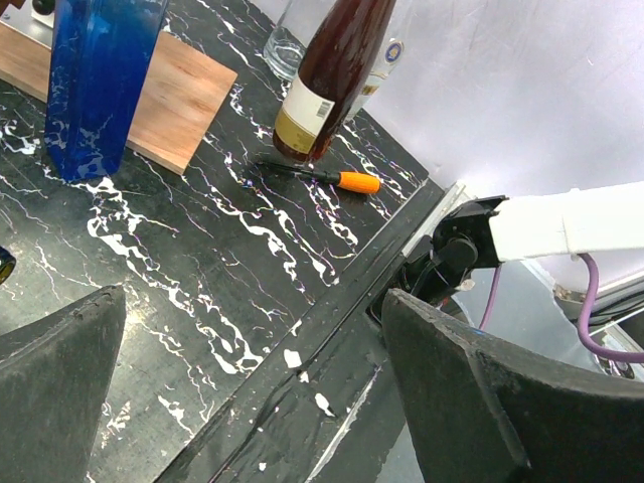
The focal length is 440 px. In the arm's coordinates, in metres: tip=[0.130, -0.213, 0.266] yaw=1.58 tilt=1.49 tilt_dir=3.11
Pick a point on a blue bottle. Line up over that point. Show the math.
Blue bottle: at (105, 29)
Where the gripper would land: (113, 436)
Gap right in the picture ≈ -0.082 m
Gap up in the picture ≈ 0.232 m
Picture right, in the arm's axes = (cos(yaw), sin(yaw)) = (cos(1.58), sin(1.58)) = (-0.009, 1.000)
Picture up, in the arm's axes = (-sin(yaw), cos(yaw)) = (-1.000, -0.009)
Move = gap right × picture right + gap up × picture up = -0.082 × (-0.009, 1.000) + 0.232 × (-1.000, -0.009) = (-0.231, -0.084) m
New position = tip + move = (0.130, -0.213) + (-0.231, -0.084) = (-0.101, -0.297) m
Distance to move = √((-0.231)² + (-0.084)²) = 0.246 m
Lined up already (within 0.02 m)? 0.246 ≥ 0.02, so no
